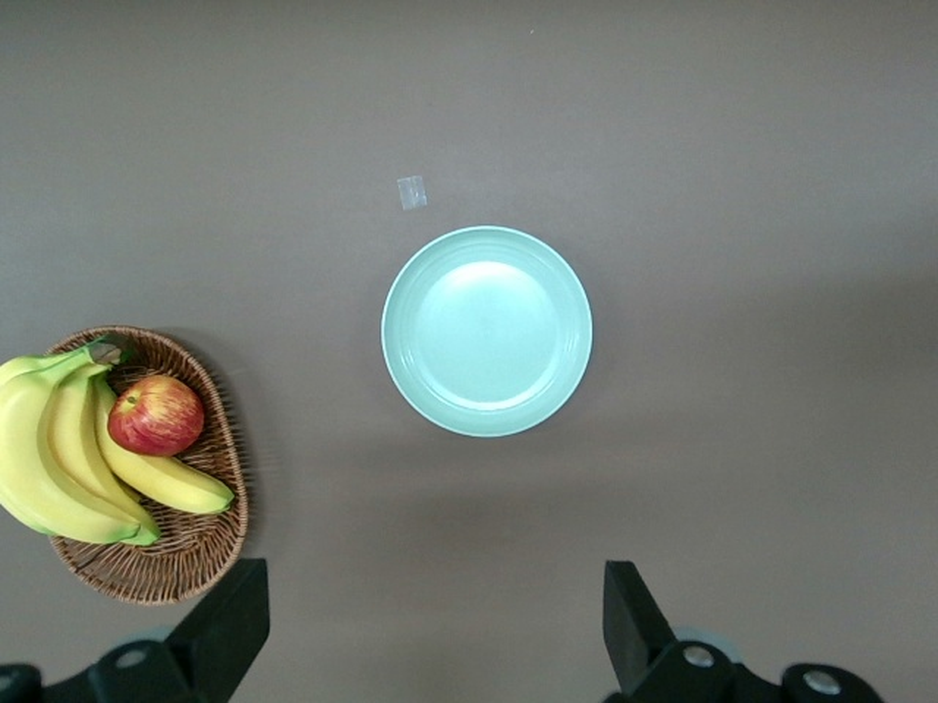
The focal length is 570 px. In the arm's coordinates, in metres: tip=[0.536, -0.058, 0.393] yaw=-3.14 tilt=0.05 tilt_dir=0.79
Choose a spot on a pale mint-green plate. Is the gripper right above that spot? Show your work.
Pale mint-green plate: at (487, 328)
Going straight down, the gripper lands at: (477, 371)
Error right in the image: about 0.010 m
Error up in the image: about 0.042 m
Image right, in the arm's axes = (cos(yaw), sin(yaw)) = (cos(-3.14), sin(-3.14)) = (-1.000, -0.002)
Image up, in the arm's axes = (-sin(yaw), cos(yaw)) = (0.002, -1.000)
Move = error right * image right + error up * image up = 0.010 * (-1.000, -0.002) + 0.042 * (0.002, -1.000) = (-0.010, -0.042) m
New position = tip + move = (0.536, -0.058) + (-0.010, -0.042) = (0.526, -0.100) m
Length of the move = sqrt((-0.010)^2 + (-0.042)^2) = 0.043 m
Lined up (within 0.02 m)? 0.043 >= 0.02, so no
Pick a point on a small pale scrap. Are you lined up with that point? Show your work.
Small pale scrap: at (412, 191)
Going straight down, the gripper lands at: (477, 371)
Error right in the image: about -0.061 m
Error up in the image: about 0.175 m
Image right, in the arm's axes = (cos(yaw), sin(yaw)) = (cos(-3.14), sin(-3.14)) = (-1.000, -0.002)
Image up, in the arm's axes = (-sin(yaw), cos(yaw)) = (0.002, -1.000)
Move = error right * image right + error up * image up = -0.061 * (-1.000, -0.002) + 0.175 * (0.002, -1.000) = (0.061, -0.175) m
New position = tip + move = (0.536, -0.058) + (0.061, -0.175) = (0.597, -0.233) m
Length of the move = sqrt(0.061^2 + (-0.175)^2) = 0.185 m
Lined up (within 0.02 m)? 0.185 >= 0.02, so no
